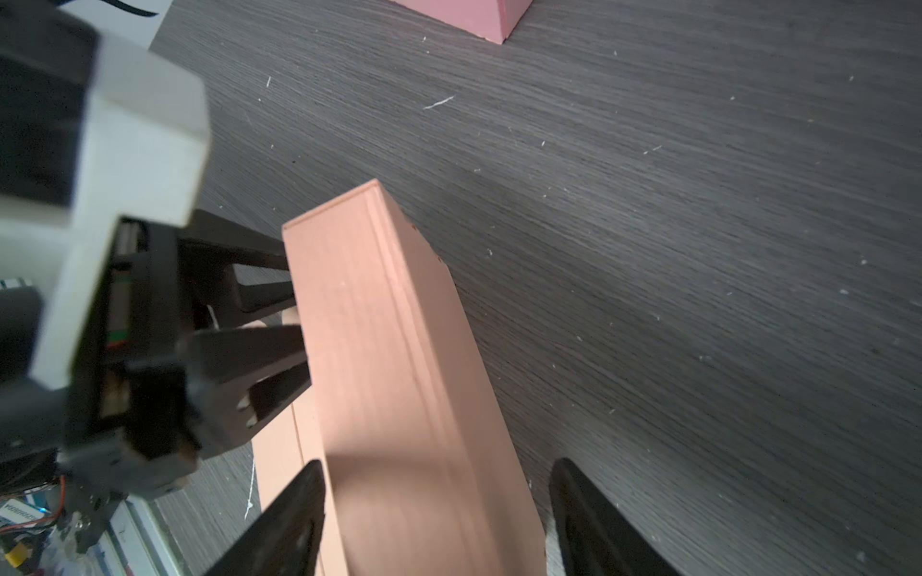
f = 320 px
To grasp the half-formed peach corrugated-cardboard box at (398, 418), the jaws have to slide left.
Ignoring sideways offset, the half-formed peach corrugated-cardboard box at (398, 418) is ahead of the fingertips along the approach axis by 6 mm.
